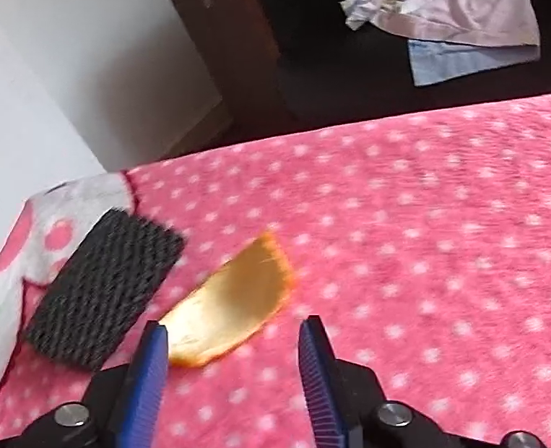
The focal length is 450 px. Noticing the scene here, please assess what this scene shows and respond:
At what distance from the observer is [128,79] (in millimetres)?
1077

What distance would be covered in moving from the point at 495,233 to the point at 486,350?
56 mm

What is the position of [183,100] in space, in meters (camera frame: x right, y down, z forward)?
(-0.262, -0.354, 1.226)

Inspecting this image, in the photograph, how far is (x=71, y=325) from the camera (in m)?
0.207

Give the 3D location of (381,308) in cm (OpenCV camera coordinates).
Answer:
(4.6, 3.6, 18.5)

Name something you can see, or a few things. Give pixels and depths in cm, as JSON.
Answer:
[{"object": "blanket", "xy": [483, 283], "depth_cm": 17.3}, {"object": "peel", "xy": [230, 312], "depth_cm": 20.3}]

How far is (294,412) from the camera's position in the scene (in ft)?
0.548

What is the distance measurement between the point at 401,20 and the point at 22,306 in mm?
609

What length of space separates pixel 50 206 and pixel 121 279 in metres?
0.164

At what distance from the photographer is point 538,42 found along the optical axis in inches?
18.11

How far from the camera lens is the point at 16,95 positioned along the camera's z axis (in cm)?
66.5

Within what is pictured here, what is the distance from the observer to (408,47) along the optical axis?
581mm

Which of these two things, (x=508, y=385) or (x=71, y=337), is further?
(x=71, y=337)

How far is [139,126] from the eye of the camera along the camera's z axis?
3.747 ft

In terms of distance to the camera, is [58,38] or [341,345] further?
[58,38]

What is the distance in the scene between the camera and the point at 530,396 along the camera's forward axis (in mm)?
136

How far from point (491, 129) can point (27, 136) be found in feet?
2.470

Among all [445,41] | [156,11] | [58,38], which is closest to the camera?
[445,41]
